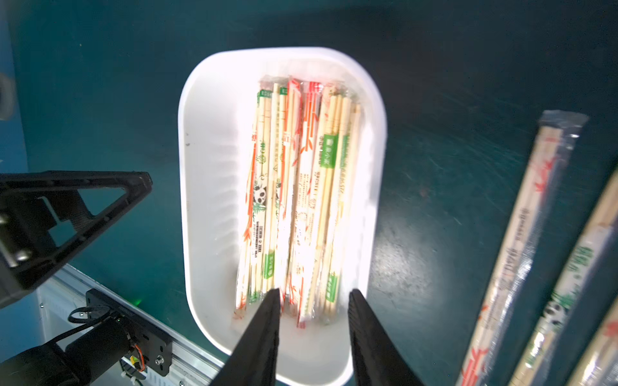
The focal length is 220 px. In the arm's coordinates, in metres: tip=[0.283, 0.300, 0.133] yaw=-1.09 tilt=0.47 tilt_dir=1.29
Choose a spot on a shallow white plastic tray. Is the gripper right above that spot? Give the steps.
Shallow white plastic tray: pixel (217, 98)
Spot straight below the gripper: (352, 224)
Offset right in the picture ≈ -0.116 m
Offset up in the picture ≈ 0.107 m
Picture right, in the arm's axes = (cos(yaw), sin(yaw)) = (cos(-1.09), sin(-1.09)) = (0.462, -0.887)
Picture up, in the arm's axes = (-sin(yaw), cos(yaw)) = (0.887, 0.462)
Move = offset right * picture right + offset up * picture up = -0.116 * (0.462, -0.887) + 0.107 * (0.887, 0.462) = (0.041, 0.152) m
New position = tip + move = (0.283, 0.300) + (0.041, 0.152) = (0.324, 0.452) m
Distance to move = sqrt(0.041^2 + 0.152^2) = 0.157 m
Lined up (within 0.02 m)? 0.157 >= 0.02, so no
